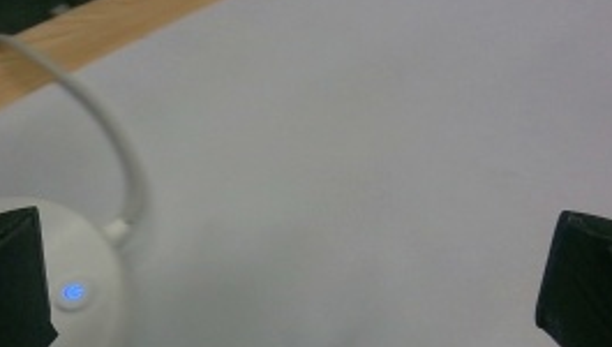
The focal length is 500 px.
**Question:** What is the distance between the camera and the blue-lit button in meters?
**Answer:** 0.190 metres

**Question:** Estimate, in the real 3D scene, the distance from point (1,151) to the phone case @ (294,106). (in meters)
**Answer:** Not visible

